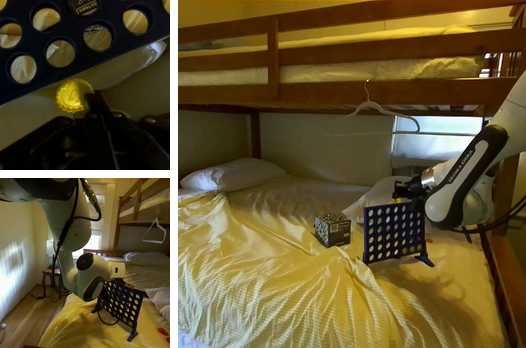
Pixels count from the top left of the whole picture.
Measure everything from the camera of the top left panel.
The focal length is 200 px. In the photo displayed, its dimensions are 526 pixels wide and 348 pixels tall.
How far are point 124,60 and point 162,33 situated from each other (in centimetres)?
119.0

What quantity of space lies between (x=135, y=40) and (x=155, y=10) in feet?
0.098

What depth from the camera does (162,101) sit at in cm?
178.0

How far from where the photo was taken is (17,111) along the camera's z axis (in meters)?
1.401

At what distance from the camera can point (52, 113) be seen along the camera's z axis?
158.6 cm

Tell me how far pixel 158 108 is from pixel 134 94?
0.752 feet

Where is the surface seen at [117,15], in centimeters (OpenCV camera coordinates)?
(2.7, -5.8, 17.4)

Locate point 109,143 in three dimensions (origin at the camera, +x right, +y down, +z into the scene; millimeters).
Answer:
(11, 27, 96)

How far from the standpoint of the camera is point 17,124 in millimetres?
1381

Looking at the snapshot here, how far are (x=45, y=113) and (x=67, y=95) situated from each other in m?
1.416

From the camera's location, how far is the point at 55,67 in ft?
0.553

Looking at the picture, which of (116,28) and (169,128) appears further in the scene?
(116,28)

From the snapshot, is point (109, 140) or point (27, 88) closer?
point (109, 140)

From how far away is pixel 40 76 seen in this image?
0.553 ft

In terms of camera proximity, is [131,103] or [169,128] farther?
[131,103]

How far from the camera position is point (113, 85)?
5.371ft

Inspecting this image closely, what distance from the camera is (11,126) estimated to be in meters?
1.352
